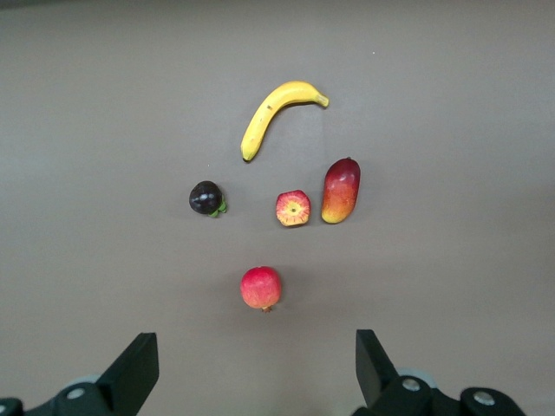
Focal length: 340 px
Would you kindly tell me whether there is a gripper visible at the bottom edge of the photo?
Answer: Yes, there is.
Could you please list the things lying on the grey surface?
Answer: Banana, mango, pomegranate, halved apple, dark purple round item
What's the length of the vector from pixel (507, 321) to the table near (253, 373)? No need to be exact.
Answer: 52 centimetres
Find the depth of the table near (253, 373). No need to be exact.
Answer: 69 centimetres
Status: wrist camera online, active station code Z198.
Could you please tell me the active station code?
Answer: The active station code is Z198.
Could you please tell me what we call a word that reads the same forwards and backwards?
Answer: A palindrome
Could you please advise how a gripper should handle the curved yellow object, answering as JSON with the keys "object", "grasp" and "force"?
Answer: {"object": "banana", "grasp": "close the jaws across its middle, from either side", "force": "gentle, to avoid bruising"}
